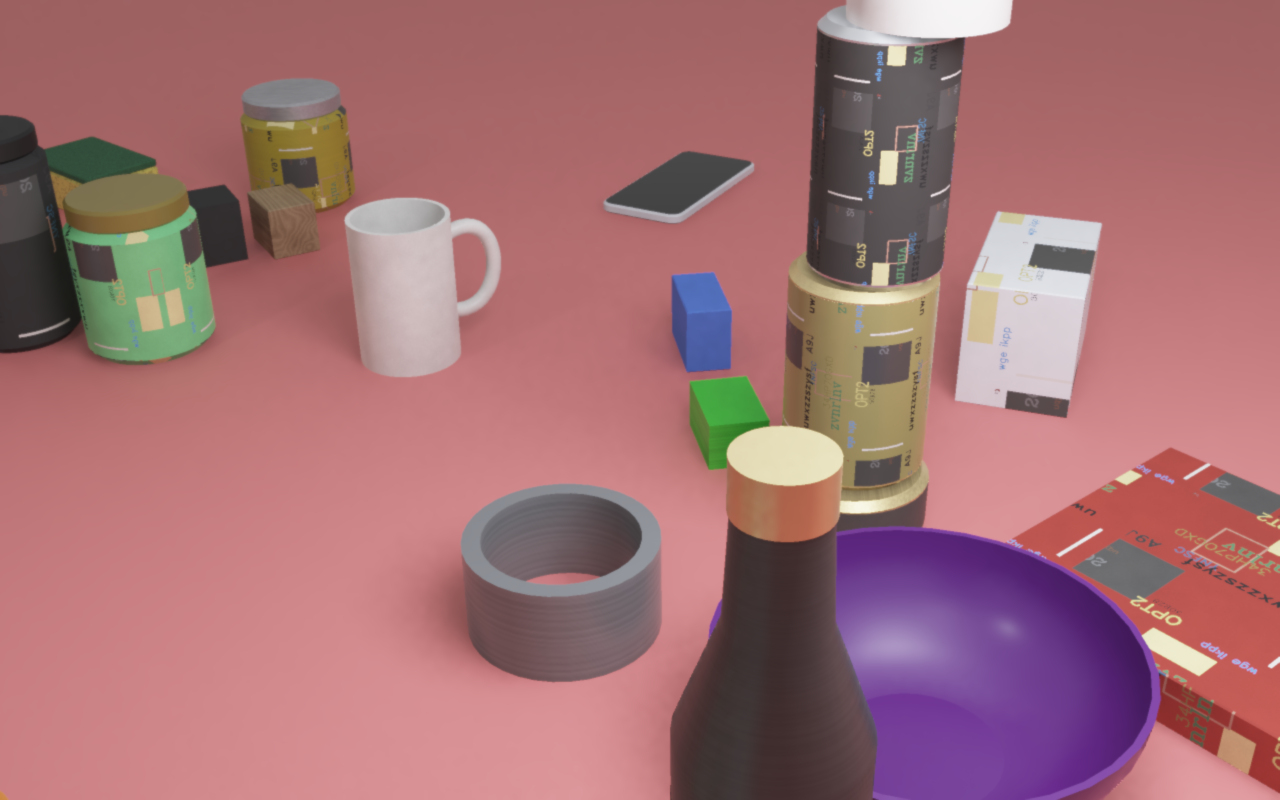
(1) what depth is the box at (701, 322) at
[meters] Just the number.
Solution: 0.889
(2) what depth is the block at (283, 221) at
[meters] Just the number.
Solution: 1.070
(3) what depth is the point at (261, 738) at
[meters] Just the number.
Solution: 0.608
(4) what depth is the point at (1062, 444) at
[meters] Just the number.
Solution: 0.819
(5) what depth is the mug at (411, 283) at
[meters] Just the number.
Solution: 0.876
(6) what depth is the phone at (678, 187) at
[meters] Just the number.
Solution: 1.188
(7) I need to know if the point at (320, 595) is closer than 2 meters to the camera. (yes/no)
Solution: yes
